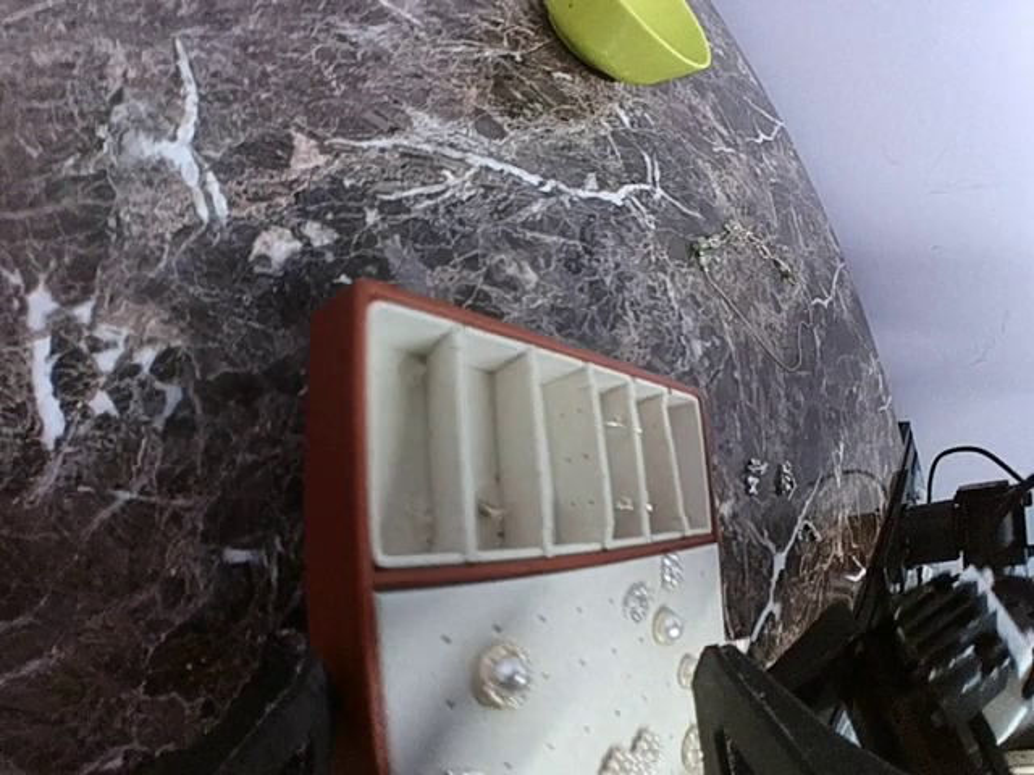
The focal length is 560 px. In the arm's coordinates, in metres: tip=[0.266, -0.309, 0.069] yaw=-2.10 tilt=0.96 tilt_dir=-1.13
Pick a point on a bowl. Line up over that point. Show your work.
Bowl: pixel (640, 41)
Spot straight below the gripper: (479, 674)
Offset right in the image: about 0.089 m
Offset up in the image: about 0.257 m
Image right, in the arm's axes = (cos(yaw), sin(yaw)) = (cos(-2.10), sin(-2.10)) = (-0.505, -0.863)
Image up, in the arm's axes = (-sin(yaw), cos(yaw)) = (0.863, -0.505)
Move = offset right * image right + offset up * image up = 0.089 * (-0.505, -0.863) + 0.257 * (0.863, -0.505) = (0.177, -0.207) m
Goal = tip + move = (0.266, -0.309) + (0.177, -0.207) = (0.443, -0.516) m
Distance to move = sqrt(0.177^2 + (-0.207)^2) = 0.272 m
Lined up before moving (within 0.02 m)? 0.272 >= 0.02, so no
